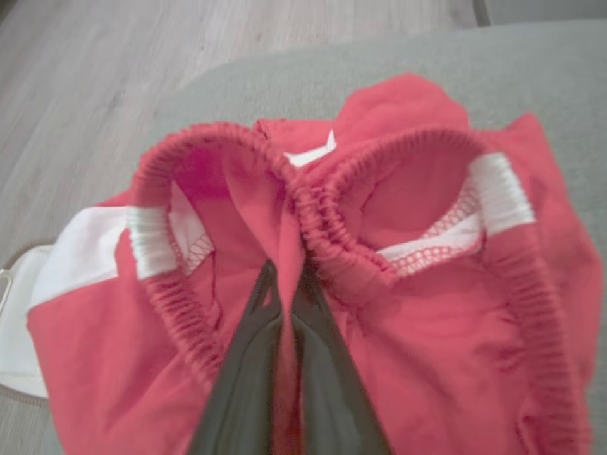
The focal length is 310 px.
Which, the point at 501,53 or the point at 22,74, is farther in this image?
the point at 22,74

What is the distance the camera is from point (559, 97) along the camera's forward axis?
19.7 centimetres

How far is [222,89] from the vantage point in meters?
0.271

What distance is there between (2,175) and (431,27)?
1.270 m

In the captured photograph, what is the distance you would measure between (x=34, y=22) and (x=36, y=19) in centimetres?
1.6

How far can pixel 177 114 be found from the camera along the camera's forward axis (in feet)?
0.867

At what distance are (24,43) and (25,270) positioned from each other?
1276 millimetres

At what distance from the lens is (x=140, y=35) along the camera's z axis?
3.438ft

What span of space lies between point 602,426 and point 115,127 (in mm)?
1054

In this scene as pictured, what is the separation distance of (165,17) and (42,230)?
0.836 meters

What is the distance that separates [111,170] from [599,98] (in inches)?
36.02

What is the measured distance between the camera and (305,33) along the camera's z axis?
2.913 feet

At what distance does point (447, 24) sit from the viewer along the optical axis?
79.2 cm

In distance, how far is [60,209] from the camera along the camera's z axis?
761 millimetres

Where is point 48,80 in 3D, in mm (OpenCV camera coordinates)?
(-904, -525, 1036)

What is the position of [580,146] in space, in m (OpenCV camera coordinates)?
(0.154, -0.045, 0.177)

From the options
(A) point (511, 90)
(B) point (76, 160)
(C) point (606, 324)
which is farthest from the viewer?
(B) point (76, 160)

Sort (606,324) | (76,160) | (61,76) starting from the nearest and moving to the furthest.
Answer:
(606,324) < (76,160) < (61,76)

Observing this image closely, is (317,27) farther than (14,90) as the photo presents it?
No

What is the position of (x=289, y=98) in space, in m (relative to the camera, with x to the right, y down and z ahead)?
(-0.011, -0.101, 0.246)

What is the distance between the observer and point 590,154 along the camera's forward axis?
0.173m

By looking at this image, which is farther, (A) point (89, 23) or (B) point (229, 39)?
(A) point (89, 23)

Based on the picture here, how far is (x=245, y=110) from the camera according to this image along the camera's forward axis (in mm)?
249
